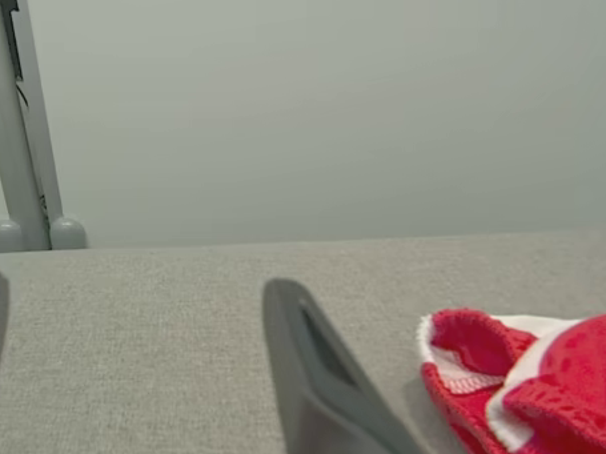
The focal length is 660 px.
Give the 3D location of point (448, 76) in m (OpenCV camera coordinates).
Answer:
(0.128, -0.138, 0.655)

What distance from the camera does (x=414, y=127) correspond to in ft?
2.21

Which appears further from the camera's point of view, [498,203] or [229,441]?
[498,203]

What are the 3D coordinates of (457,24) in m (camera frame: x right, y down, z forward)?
(0.131, -0.179, 0.633)

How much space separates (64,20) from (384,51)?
0.977ft

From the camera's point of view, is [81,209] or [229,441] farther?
[81,209]

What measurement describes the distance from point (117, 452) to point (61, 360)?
0.07m

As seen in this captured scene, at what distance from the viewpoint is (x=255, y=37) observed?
620 millimetres

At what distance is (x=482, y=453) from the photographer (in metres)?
0.24

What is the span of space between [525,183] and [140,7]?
41.1cm

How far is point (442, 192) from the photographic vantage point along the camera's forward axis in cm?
70.9

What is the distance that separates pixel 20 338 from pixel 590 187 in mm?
591

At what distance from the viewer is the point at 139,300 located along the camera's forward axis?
1.138 feet

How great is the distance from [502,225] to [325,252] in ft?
1.21

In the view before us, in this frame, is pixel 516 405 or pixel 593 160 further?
pixel 593 160

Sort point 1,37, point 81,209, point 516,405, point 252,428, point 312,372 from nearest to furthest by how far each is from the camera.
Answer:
point 312,372
point 516,405
point 252,428
point 1,37
point 81,209

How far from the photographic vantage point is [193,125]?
65.5cm

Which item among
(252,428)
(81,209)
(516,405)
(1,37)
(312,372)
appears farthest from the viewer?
(81,209)

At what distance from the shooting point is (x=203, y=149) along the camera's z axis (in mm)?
667

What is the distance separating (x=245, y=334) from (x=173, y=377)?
0.152ft

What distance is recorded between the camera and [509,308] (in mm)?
355

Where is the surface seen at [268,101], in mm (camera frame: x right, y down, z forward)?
(-35, -121, 650)

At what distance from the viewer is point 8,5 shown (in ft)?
1.93
